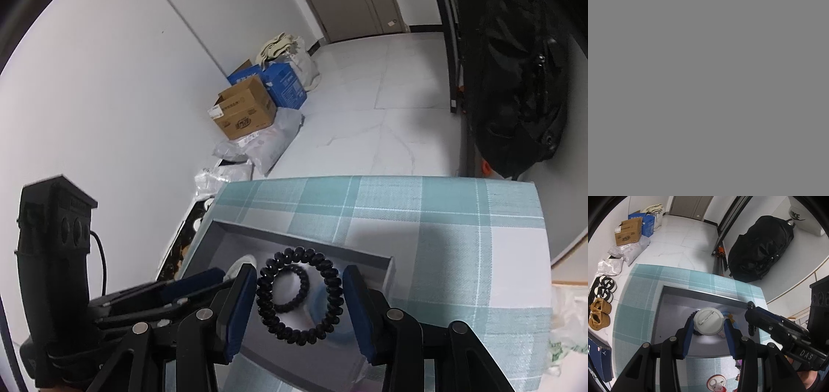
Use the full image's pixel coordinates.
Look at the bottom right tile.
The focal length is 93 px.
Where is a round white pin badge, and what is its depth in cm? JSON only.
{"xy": [709, 323], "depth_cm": 12.1}
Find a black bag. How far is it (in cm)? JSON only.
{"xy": [761, 249], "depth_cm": 31.6}
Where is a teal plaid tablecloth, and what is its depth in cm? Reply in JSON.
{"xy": [637, 310], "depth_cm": 14.2}
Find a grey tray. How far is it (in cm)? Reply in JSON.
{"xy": [702, 294], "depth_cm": 15.0}
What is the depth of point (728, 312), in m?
0.204
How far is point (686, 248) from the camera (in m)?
0.923
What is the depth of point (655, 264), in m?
0.686
